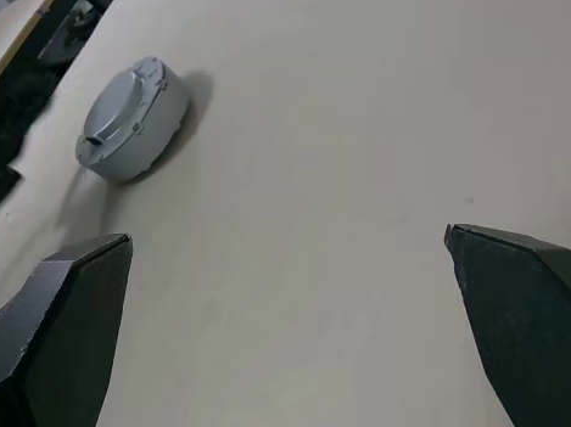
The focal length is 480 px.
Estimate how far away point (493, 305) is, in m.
0.09
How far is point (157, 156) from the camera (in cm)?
30.5
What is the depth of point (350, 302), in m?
0.17
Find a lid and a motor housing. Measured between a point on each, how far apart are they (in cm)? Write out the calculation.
Lid: pixel (127, 111), depth: about 29.7 cm
Motor housing: pixel (145, 142), depth: about 29.7 cm
Gap in the image plane: about 2.3 cm
Depth gap = 29.7 - 29.7 = 0.0 cm
Total distance = sqrt(gap in the image plane^2 + depth gap^2) = sqrt(2.3^2 + 0.0^2) = 2.3 cm
